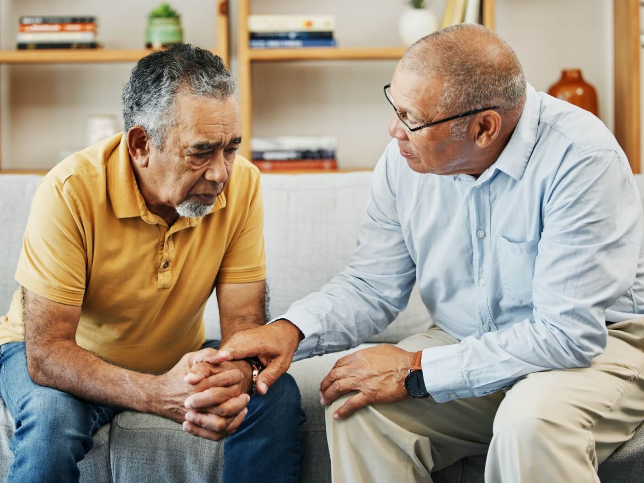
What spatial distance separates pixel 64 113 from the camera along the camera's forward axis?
302 cm

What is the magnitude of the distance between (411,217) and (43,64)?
215cm

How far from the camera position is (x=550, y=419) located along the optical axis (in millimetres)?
1143

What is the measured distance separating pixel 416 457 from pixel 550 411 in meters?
0.28

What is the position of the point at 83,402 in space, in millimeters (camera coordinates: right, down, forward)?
(-457, 307, 1361)

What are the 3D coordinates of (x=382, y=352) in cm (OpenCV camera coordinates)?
(12, 22, 139)

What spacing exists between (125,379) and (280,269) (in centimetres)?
68

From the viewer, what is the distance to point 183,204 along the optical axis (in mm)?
1387

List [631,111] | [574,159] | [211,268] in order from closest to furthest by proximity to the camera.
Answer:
[574,159]
[211,268]
[631,111]

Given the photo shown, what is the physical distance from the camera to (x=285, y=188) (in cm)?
203

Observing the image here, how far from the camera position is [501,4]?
2901mm

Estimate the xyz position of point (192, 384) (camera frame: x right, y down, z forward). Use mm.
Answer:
(-235, 261, 1294)

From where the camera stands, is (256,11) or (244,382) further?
(256,11)

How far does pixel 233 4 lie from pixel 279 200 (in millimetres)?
1277

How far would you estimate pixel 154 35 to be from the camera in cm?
270

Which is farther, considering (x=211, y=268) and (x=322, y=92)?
(x=322, y=92)

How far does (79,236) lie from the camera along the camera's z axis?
136cm

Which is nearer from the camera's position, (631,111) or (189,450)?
(189,450)

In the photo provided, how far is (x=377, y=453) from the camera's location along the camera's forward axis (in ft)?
4.28

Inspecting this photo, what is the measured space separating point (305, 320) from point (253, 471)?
1.03ft

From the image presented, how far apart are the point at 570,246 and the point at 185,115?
28.6 inches

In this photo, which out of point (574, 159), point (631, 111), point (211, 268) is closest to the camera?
point (574, 159)

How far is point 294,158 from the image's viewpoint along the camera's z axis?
271 cm
